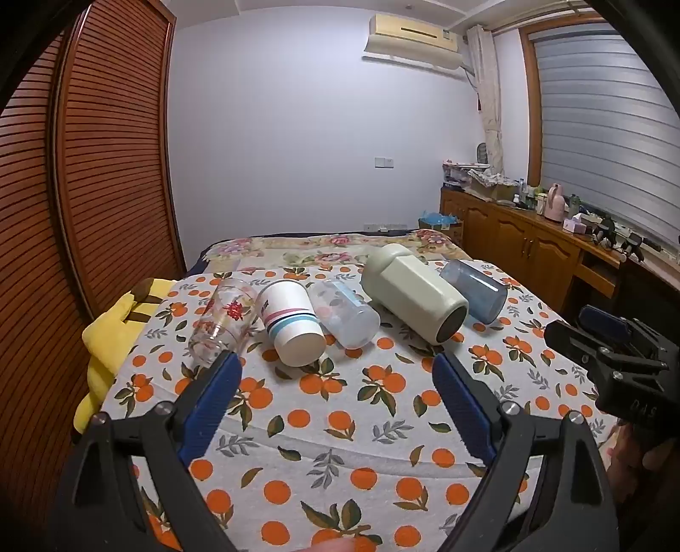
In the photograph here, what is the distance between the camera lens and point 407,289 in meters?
0.304

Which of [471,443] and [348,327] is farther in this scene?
[348,327]

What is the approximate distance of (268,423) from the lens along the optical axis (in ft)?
0.669

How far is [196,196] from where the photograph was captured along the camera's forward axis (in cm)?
194.4

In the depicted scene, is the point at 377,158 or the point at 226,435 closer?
the point at 226,435

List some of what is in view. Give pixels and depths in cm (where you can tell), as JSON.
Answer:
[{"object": "frosted plastic cup", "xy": [344, 314], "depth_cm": 28.3}, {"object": "clear glass", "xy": [221, 321]}, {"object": "white striped cup", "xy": [291, 323], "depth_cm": 25.6}, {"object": "yellow plush toy", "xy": [115, 323], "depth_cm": 40.2}]

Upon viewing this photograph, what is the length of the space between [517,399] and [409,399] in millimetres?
126

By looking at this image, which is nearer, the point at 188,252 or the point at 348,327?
the point at 348,327

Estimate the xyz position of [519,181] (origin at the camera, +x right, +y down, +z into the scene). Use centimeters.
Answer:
(146.4, -81.7, 161.0)

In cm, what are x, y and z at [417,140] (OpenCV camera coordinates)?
(72.3, -128.8, 203.6)

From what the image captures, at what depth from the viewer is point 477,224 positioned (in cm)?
178.3

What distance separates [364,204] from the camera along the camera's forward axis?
2250mm

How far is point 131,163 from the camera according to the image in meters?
0.694

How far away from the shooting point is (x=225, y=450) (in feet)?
0.569

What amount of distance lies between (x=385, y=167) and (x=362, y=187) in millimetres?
282

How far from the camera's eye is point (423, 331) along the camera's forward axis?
0.286 meters

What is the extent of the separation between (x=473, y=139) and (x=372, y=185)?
1.206 metres

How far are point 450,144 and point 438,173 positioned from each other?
33.0 cm
